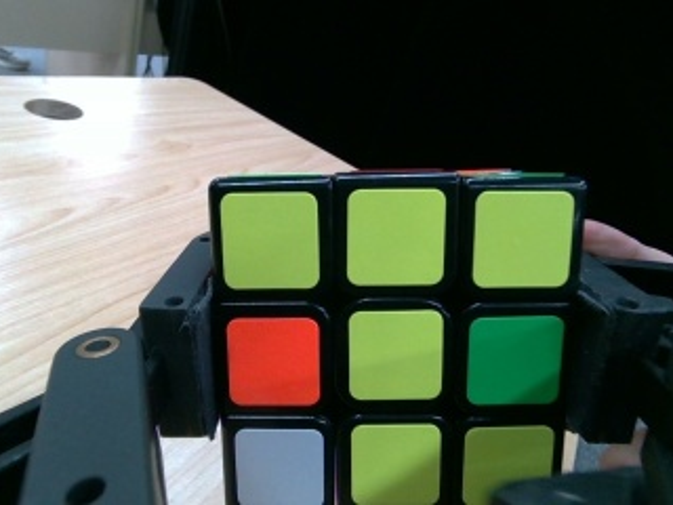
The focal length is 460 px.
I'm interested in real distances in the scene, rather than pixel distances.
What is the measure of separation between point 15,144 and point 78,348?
0.37m

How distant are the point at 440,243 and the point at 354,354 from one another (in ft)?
0.08

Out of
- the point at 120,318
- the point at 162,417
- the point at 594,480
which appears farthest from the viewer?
the point at 120,318

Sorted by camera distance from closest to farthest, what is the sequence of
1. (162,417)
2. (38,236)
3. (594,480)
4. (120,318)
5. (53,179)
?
(594,480) < (162,417) < (120,318) < (38,236) < (53,179)

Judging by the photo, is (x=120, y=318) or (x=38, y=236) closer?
(x=120, y=318)

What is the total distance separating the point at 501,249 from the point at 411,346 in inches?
0.92

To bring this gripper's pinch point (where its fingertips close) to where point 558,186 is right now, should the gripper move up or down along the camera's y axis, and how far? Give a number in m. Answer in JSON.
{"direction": "up", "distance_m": 0.018}

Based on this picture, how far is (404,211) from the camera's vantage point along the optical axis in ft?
0.26

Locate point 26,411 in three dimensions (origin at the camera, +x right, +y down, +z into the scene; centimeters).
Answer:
(-4.7, 2.4, 6.8)

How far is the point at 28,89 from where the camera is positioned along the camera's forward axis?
441 mm

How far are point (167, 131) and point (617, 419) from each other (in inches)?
18.61

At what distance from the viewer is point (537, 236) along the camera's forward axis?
79 mm

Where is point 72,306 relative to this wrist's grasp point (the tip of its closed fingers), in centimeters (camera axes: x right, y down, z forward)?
(-15.0, 2.2, 12.8)

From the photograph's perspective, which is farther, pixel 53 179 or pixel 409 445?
pixel 53 179

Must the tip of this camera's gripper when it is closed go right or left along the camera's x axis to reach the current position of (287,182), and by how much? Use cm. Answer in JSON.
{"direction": "left", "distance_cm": 1.7}

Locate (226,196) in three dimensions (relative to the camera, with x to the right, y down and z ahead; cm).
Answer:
(-1.9, -1.0, 7.8)

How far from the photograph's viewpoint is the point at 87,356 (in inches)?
2.72

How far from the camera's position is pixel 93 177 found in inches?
13.73

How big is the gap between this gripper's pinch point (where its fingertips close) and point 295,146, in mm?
466

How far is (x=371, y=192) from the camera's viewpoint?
78 mm

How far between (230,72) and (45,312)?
1346 mm

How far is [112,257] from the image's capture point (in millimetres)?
282

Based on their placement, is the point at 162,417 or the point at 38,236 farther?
the point at 38,236

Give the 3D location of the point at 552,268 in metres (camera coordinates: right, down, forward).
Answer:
(0.038, 0.003, 0.080)

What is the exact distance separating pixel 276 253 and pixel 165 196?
1.016 feet

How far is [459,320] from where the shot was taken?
82 mm

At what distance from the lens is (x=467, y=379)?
3.27 inches
